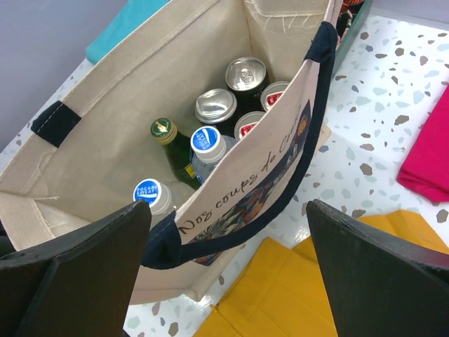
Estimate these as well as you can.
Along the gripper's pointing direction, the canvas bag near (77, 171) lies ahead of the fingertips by 3.9 inches.
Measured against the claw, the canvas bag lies left.
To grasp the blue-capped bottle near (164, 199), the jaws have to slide left.
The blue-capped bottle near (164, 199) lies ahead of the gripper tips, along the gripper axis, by 2.4 inches.
